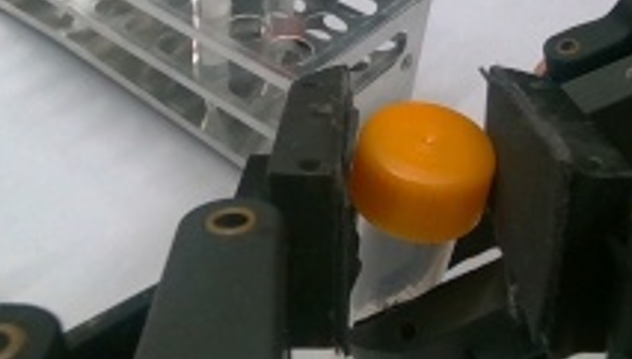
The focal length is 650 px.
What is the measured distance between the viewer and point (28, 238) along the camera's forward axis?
0.280 metres

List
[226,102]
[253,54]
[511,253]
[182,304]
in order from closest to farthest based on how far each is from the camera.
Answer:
[182,304] < [511,253] < [253,54] < [226,102]

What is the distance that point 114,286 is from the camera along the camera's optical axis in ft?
0.872

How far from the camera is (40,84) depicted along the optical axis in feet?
1.140

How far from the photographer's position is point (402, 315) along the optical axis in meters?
0.108

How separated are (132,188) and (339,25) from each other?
0.394 ft

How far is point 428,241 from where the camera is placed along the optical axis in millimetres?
98

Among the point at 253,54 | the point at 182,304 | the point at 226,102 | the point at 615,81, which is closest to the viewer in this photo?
the point at 182,304

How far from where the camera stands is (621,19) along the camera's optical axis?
13.4 cm

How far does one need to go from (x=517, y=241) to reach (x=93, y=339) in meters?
0.057

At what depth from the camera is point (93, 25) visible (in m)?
0.322

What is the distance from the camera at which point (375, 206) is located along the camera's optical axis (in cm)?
9.8

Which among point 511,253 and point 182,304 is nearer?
point 182,304

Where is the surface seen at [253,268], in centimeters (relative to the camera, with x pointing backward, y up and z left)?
(-6.5, -0.9, 0.6)

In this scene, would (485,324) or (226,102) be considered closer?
(485,324)

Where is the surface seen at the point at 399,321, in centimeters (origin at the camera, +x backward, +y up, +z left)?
(-10.7, -2.3, -1.4)

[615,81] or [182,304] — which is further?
[615,81]

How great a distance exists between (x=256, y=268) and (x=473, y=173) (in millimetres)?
45

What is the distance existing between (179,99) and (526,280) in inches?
9.99

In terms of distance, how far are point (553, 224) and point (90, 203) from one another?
0.253 m

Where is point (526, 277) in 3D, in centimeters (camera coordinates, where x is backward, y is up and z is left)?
(-8.8, -1.3, -2.9)

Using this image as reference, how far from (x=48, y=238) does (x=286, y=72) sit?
0.124 metres

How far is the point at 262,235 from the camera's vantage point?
0.069 metres
